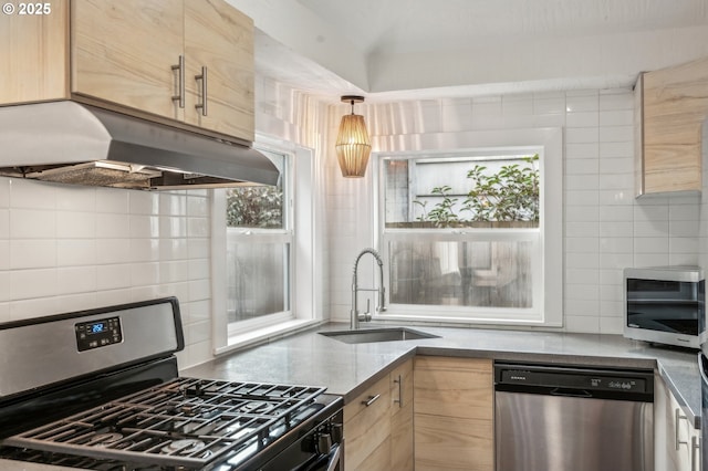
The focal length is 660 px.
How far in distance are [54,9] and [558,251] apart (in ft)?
8.89

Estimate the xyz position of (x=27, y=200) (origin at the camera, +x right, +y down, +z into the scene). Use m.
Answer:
(-0.89, -0.10, 1.79)

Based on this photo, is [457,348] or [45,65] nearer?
[45,65]

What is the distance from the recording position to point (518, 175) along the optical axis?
3656 mm

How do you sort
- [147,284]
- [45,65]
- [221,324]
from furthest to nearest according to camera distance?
[221,324]
[147,284]
[45,65]

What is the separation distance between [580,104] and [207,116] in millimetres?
2235

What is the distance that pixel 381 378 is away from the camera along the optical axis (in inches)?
100

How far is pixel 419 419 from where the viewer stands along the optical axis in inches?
120

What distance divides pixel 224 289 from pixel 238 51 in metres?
1.05

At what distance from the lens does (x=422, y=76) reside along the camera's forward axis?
3412 mm

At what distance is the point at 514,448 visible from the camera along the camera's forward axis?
9.58 feet

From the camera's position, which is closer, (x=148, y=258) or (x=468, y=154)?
(x=148, y=258)

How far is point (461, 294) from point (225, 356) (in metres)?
1.52

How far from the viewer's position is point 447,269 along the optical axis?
3.78m

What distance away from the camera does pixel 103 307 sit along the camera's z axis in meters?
2.03

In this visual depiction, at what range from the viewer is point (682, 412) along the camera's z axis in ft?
7.18

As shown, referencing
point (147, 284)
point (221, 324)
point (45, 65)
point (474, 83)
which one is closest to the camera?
point (45, 65)

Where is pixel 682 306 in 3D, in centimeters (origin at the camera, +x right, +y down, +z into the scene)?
(140, 30, 280)

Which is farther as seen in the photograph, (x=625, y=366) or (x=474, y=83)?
(x=474, y=83)

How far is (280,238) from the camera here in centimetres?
353

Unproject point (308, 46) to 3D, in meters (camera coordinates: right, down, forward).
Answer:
(-0.20, -0.81, 2.81)

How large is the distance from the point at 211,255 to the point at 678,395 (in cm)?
178

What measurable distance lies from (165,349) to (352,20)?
1.75 m
